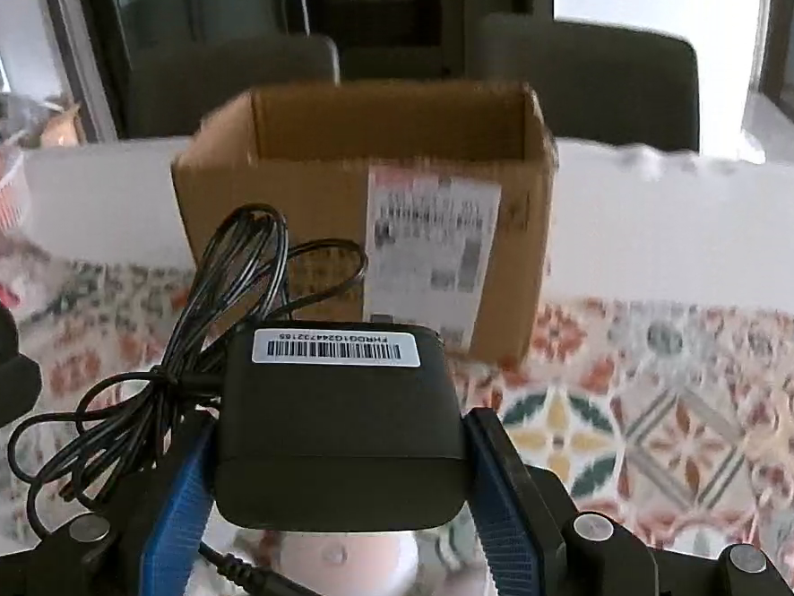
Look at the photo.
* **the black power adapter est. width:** 5 cm.
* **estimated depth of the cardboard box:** 29 cm.
